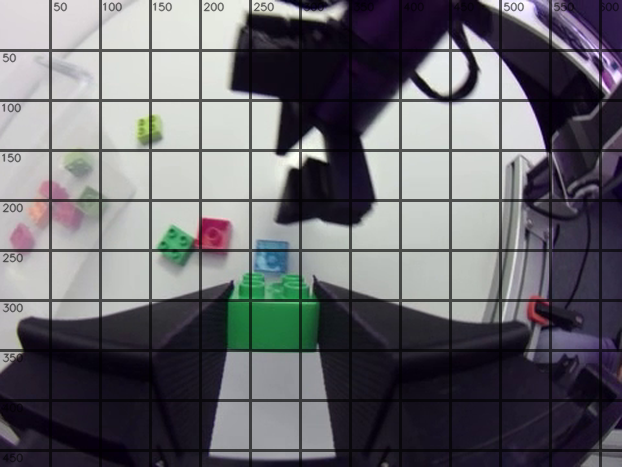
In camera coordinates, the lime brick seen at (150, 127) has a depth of 12.5 inches.
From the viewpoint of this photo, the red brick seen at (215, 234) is 11.5 inches away.
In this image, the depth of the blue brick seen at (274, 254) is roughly 11.2 inches.
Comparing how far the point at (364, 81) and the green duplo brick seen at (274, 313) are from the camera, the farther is the point at (364, 81).
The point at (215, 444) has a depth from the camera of 9.3 inches.
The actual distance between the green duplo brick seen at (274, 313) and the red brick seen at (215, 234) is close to 8.5 inches.
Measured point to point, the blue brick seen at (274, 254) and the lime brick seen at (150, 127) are 9.1 inches apart.
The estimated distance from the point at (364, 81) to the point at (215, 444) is 13.7 inches.
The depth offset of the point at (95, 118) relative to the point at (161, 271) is -3.9 inches.
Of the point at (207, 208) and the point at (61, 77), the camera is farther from the point at (207, 208).
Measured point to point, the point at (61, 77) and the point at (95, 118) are 3.1 inches apart.
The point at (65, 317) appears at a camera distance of 9.9 inches.
